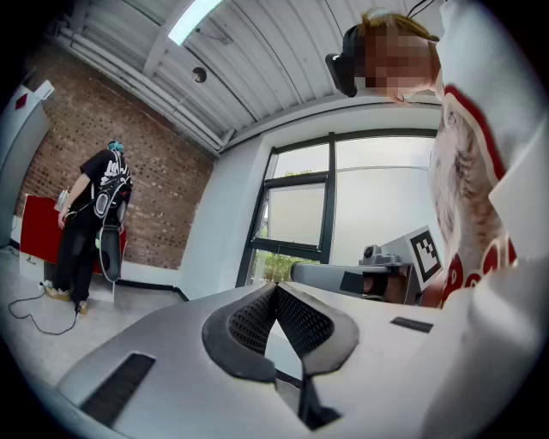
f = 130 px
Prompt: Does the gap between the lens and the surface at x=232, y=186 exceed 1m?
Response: yes

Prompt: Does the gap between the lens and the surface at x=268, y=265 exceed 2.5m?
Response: no

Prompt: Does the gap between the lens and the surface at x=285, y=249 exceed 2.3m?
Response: no

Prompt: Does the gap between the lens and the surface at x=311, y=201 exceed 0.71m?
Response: yes

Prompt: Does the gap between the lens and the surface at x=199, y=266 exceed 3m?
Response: no

